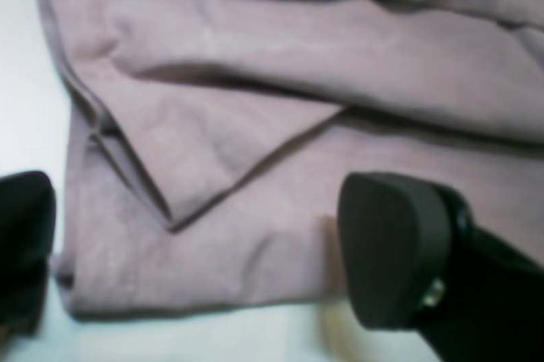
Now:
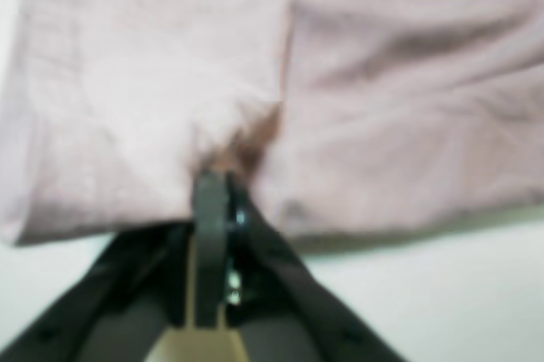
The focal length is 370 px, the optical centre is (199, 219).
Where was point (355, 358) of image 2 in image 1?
on the gripper
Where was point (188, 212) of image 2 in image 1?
moved
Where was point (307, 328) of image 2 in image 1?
on the gripper
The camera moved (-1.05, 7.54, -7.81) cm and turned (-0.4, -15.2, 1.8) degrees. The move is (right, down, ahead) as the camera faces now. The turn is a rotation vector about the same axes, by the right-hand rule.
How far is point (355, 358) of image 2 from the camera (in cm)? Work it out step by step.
Same point in image 1: it moves with the camera, so can't triangulate
Depth ≈ 5.8 cm
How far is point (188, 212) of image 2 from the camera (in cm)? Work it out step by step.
Same point in image 1: it moved, so can't triangulate
Depth ≈ 9.9 cm
